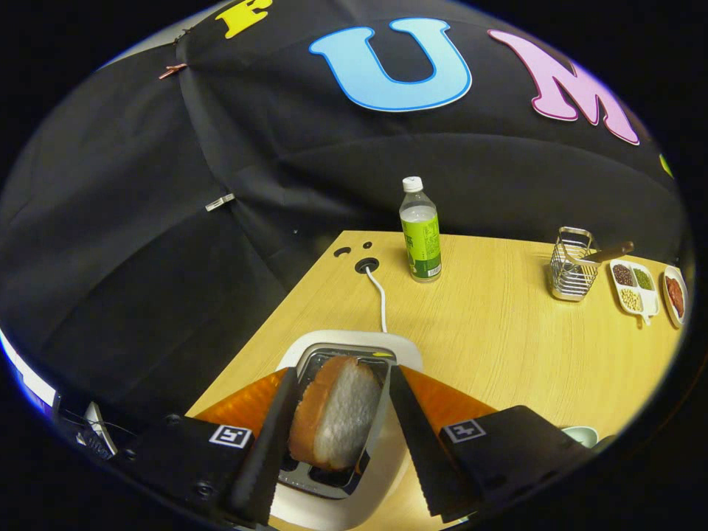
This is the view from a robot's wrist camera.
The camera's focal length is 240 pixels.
camera to the point at (x=282, y=105) distance pls
Use metres. A rough figure will do.
0.46

Find which of the point at (x=223, y=192) and the point at (x=374, y=284) lies farther from the camera.
point at (x=223, y=192)

Give me the depth of the point at (x=331, y=107). Use metres. A rough figure will do.
0.44

From the camera's viewpoint, is the point at (x=161, y=257) closer in than the point at (x=511, y=155)?
No.

what depth is the point at (x=529, y=243) at
Use metres. A rough figure will do.
0.43

Work out how far the point at (x=331, y=107) is from the point at (x=282, y=105). Use metres. A rough figure will do.
0.14

how far between the point at (x=529, y=243) and the point at (x=374, y=284)
Use metres. A rough figure will do.
0.36

